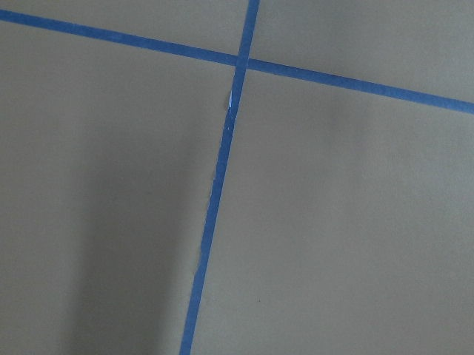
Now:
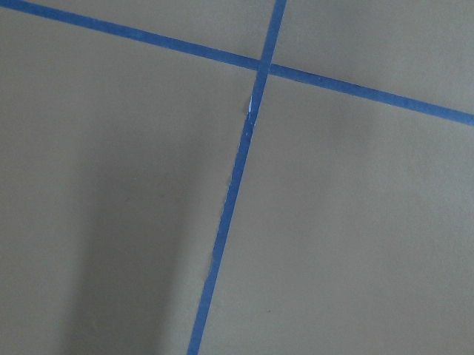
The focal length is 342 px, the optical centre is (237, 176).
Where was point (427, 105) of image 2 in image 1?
[405, 91]
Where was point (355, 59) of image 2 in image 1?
[331, 50]
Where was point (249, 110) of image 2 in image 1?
[230, 105]
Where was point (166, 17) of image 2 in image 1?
[143, 18]
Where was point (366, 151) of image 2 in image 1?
[347, 139]
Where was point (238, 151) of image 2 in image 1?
[221, 146]
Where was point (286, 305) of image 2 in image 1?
[275, 294]
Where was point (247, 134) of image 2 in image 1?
[229, 128]
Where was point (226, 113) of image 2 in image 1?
[207, 109]
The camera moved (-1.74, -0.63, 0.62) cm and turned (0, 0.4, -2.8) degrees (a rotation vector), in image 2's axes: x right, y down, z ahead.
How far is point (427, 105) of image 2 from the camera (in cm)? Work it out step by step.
Same point in image 1: (405, 91)
Lens distortion: small
Corrected for the turn = (405, 91) rotated by (0, -0.4, 2.8) degrees = (406, 100)
Shift in x = 406 − 427 = -21 px
Pixels from centre = 406 − 237 = 169 px
Depth = (focal length × move right − pixels from centre × move ahead) ÷ shift = (342 × (-1.74) − 169 × 0.62) ÷ (-21) = (-595.08 − 104.78) ÷ (-21) = -699.86 ÷ (-21) = 33.3 cm
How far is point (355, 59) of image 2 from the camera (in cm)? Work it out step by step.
Same point in image 1: (331, 50)
Lens distortion: small
Corrected for the turn = (331, 50) rotated by (0, -0.4, 2.8) degrees = (334, 55)
Shift in x = 334 − 355 = -21 px
Pixels from centre = 334 − 237 = 97 px
Depth = (focal length × move right − pixels from centre × move ahead) ÷ shift = (342 × (-1.74) − 97 × 0.62) ÷ (-21) = (-595.08 − 60.14) ÷ (-21) = -655.22 ÷ (-21) = 31.2 cm
